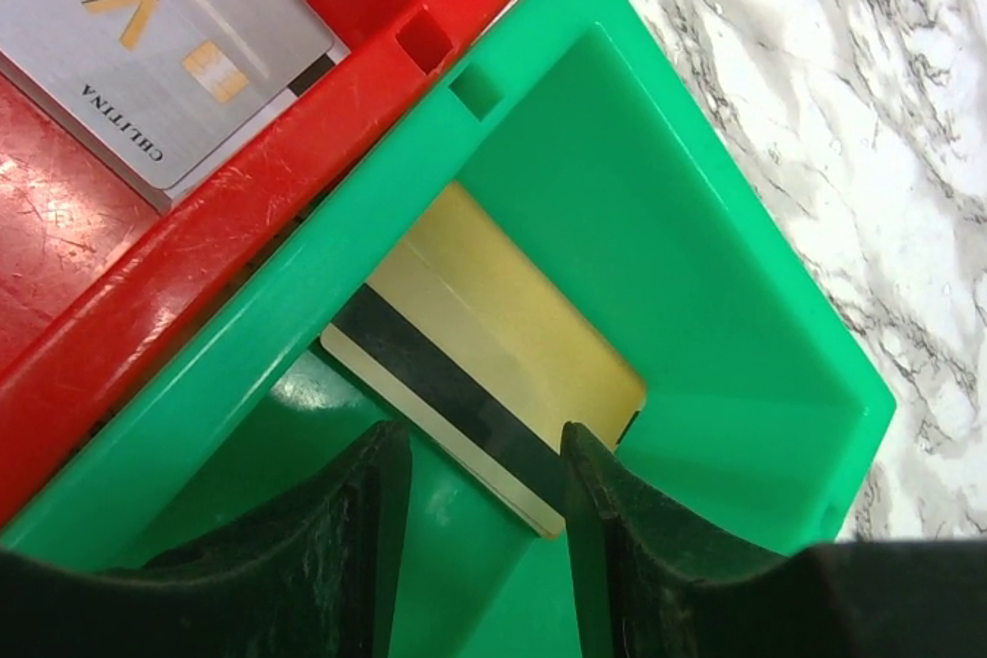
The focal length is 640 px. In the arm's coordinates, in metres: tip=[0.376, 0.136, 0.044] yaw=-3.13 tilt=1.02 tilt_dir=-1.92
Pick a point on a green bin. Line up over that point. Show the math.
Green bin: at (559, 123)
Going straight down, the gripper lands at: (446, 430)
Offset right in the picture ≈ 0.003 m
Offset up in the picture ≈ 0.064 m
Picture right, in the arm's axes = (cos(yaw), sin(yaw)) = (cos(-3.13), sin(-3.13)) = (-1.000, -0.012)
Picture up, in the arm's axes = (-sin(yaw), cos(yaw)) = (0.012, -1.000)
Move = offset right × picture right + offset up × picture up = 0.003 × (-1.000, -0.012) + 0.064 × (0.012, -1.000) = (-0.002, -0.064) m
New position = tip + move = (0.376, 0.136) + (-0.002, -0.064) = (0.374, 0.072) m
Length of the move = √((-0.002)² + (-0.064)²) = 0.064 m
Lined up before the move (within 0.02 m)? 0.064 ≥ 0.02, so no
